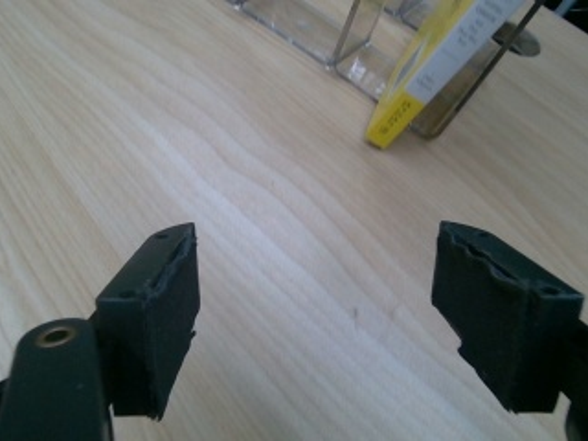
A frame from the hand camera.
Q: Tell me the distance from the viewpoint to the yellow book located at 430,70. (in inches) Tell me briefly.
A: About 7.5 in.
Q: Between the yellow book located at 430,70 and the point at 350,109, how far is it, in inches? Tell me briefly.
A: About 2.5 in.
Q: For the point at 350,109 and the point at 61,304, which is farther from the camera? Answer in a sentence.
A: The point at 350,109 is the farther one.
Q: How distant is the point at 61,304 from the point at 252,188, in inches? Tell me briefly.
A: 3.9 in
